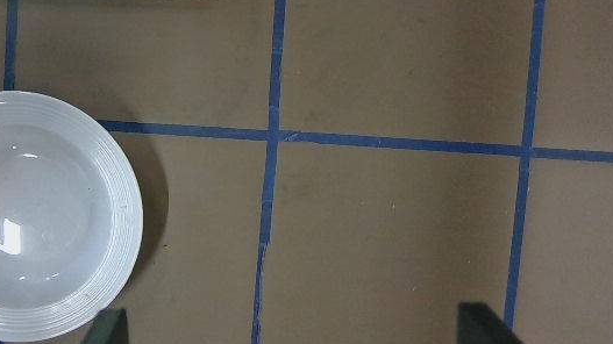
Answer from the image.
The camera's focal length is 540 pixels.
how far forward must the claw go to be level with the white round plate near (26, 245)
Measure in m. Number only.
0.336
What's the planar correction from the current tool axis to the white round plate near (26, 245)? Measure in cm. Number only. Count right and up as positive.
(-22.2, -8.8)
